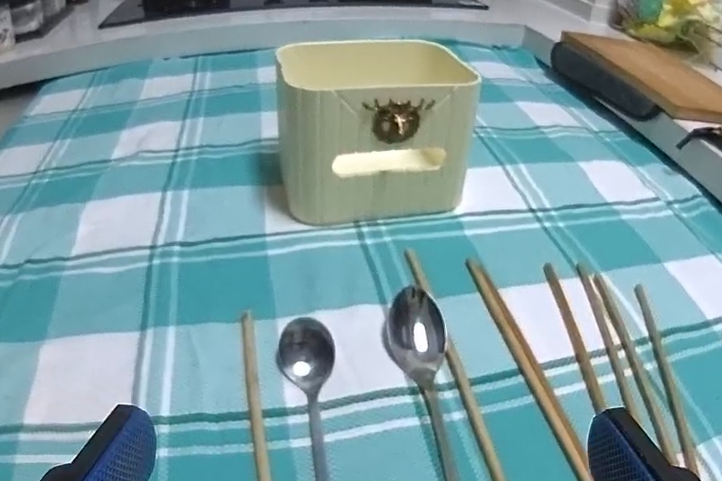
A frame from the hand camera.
| width across the cream utensil box at (374, 118) (m) | 0.159 |
| foreground pick, the cream utensil box at (374, 118) vs the round spoon at (416, 335) | round spoon |
| Euclidean the cream utensil box at (374, 118)–the round spoon at (416, 335) (m) | 0.169 |
